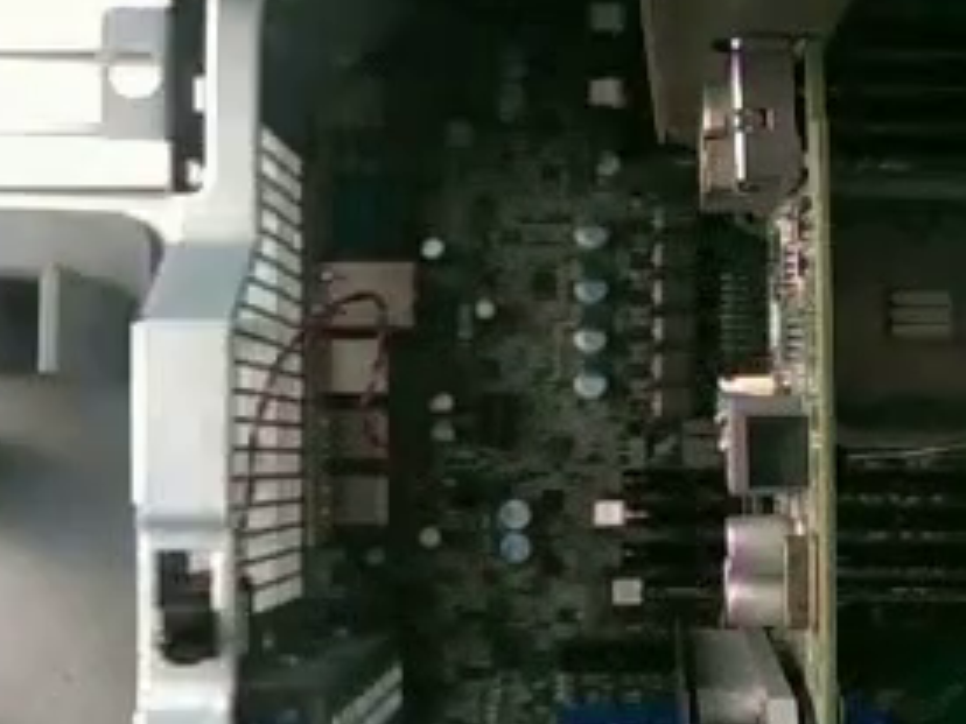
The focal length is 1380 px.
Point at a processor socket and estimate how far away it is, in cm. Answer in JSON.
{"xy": [936, 313], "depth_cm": 38.8}
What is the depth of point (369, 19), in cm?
32.1
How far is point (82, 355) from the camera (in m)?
0.374
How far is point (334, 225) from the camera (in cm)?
37.1
